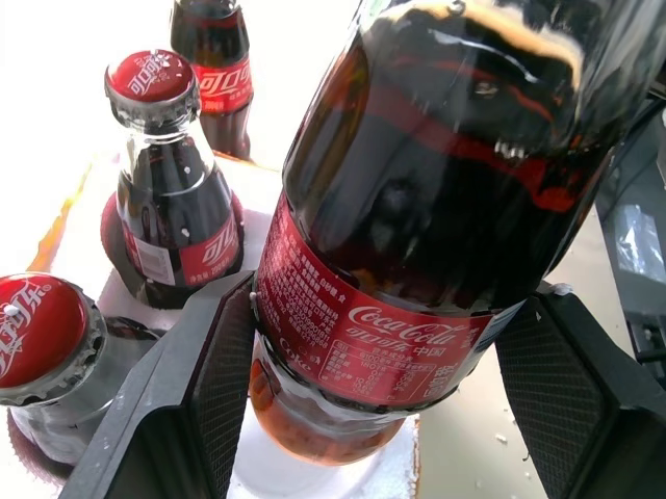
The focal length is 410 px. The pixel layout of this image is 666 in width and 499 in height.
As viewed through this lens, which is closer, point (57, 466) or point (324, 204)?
point (324, 204)

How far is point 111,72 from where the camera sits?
0.132 meters

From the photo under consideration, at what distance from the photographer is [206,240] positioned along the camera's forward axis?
175 millimetres

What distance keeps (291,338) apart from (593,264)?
401 mm

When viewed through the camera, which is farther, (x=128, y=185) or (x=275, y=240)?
(x=128, y=185)

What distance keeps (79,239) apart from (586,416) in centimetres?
20.0

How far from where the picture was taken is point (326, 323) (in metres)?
0.068

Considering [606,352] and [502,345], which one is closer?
[606,352]

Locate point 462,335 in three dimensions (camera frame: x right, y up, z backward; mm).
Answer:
(21, -14, -67)

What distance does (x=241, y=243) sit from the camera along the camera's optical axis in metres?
0.211

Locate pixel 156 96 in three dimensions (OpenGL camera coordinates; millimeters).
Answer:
(-57, 50, -131)

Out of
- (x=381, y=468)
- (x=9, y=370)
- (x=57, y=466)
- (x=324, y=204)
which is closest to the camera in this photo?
(x=324, y=204)

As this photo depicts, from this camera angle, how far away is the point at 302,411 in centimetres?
9.1

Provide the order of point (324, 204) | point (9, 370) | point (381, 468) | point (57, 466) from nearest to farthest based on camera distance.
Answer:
1. point (324, 204)
2. point (9, 370)
3. point (57, 466)
4. point (381, 468)

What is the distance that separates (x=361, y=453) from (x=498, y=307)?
6.4cm

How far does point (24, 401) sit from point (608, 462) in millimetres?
110

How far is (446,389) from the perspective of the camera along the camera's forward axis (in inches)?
3.09

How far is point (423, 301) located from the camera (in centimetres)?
6.1

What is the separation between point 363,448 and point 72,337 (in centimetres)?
7.3

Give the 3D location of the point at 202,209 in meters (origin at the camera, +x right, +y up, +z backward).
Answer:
(-0.053, 0.016, -0.165)

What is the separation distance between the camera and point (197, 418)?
60mm

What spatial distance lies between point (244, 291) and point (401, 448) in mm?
133

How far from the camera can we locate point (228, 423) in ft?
0.238
